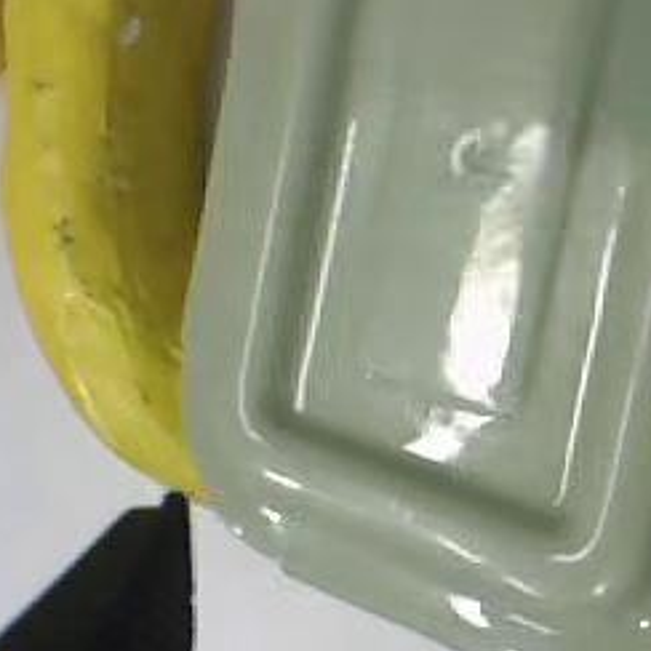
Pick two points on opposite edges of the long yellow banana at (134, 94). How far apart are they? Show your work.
Actual span ≈ 3.8 cm
Edge pixels: (9, 81), (205, 102)
Span in the image = √((205 − 9)² + (102 − 81)²) = 197 px
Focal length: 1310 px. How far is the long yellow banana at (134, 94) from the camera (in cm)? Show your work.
Depth = focal length × actual span ÷ span in the image = 1310 × 3.8 ÷ 197 = 25.3 cm
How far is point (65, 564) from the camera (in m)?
0.32
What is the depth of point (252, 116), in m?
0.20
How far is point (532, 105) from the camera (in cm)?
17.8
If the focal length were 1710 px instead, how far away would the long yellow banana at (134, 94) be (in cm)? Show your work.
Depth = focal length × actual span ÷ span in the image = 1710 × 3.8 ÷ 197 = 33.0 cm
